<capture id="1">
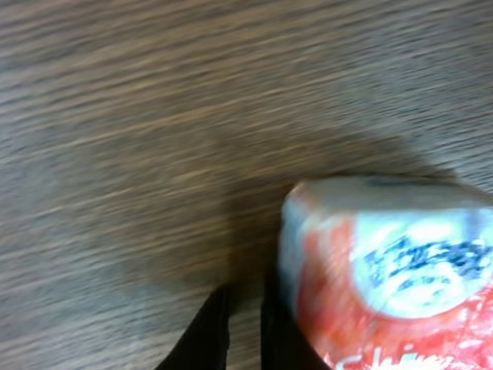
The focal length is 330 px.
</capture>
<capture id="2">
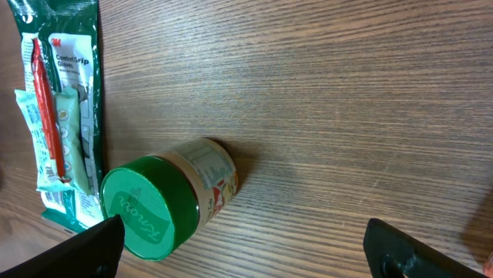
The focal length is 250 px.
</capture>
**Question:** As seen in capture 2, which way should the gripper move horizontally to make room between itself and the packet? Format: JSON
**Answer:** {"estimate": "right"}

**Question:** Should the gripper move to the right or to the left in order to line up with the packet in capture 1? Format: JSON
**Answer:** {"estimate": "right"}

